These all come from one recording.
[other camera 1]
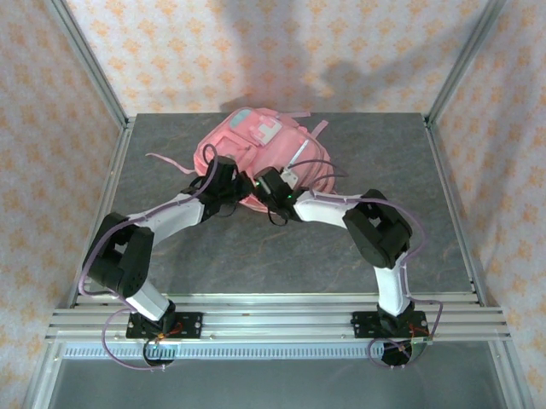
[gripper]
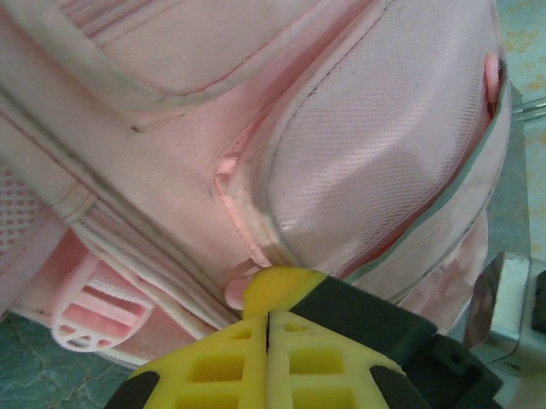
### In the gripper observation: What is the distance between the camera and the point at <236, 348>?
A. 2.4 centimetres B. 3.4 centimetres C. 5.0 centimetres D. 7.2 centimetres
D

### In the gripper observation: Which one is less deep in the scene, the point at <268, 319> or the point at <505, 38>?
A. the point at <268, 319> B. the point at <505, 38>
A

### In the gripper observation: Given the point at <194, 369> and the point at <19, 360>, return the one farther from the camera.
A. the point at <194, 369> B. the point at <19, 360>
B

